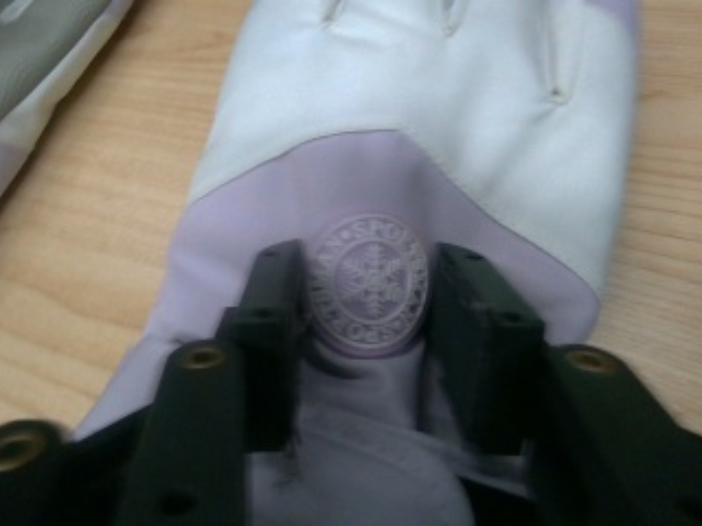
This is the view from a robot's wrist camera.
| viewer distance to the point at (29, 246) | 14.3 centimetres. |
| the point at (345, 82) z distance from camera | 10.8 centimetres. |
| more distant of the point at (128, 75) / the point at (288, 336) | The point at (128, 75). |
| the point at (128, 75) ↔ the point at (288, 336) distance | 14.8 centimetres. |
